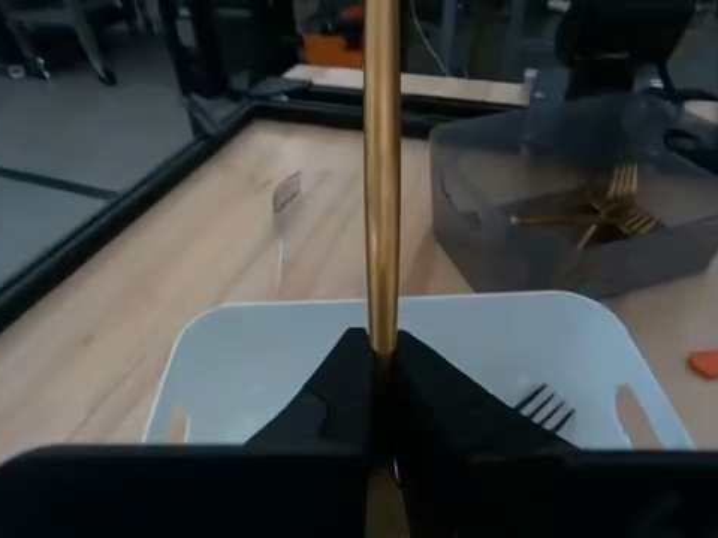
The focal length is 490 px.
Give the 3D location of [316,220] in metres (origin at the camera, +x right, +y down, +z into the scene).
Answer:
(-0.037, -0.042, 0.416)

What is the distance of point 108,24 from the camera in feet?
11.401

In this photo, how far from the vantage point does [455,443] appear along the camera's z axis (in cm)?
6.2

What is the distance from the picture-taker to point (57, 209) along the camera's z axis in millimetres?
1995

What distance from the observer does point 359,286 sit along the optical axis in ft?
1.155

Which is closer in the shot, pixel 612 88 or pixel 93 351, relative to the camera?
pixel 93 351

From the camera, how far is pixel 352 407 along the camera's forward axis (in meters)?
0.069

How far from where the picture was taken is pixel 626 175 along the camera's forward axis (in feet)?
1.356

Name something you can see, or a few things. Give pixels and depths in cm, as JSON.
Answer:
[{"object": "handle", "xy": [379, 322], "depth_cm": 9.3}, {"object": "grey tray", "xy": [533, 239], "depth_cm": 28.1}, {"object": "white tray", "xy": [219, 359], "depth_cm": 23.1}]

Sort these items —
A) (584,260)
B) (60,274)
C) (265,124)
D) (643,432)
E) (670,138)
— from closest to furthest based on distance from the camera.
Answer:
1. (643,432)
2. (584,260)
3. (60,274)
4. (670,138)
5. (265,124)

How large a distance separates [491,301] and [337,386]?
163 millimetres

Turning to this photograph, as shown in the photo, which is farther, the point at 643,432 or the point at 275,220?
the point at 275,220

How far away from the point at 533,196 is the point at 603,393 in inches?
9.53

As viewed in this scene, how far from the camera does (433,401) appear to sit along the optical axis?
0.237 feet

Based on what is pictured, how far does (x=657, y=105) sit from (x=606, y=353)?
28.6 cm

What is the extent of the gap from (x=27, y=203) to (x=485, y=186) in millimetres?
2245

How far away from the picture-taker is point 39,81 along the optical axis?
125.69 inches

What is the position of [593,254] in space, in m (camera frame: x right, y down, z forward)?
(0.140, -0.008, 0.295)
